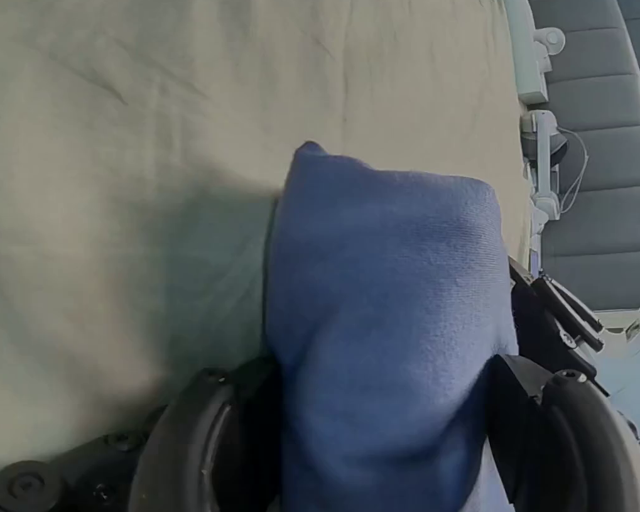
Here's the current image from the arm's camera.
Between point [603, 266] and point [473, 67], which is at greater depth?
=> Point [603, 266], I'd say.
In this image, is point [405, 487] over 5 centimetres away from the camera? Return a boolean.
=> true
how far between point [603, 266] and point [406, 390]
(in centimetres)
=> Close to 88.7 centimetres.
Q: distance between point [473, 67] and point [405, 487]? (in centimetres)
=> Roughly 38.6 centimetres in a straight line.
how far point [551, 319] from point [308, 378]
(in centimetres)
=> Somewhere around 16.7 centimetres.
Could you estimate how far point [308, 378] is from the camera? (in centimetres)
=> Somewhere near 8.9 centimetres.
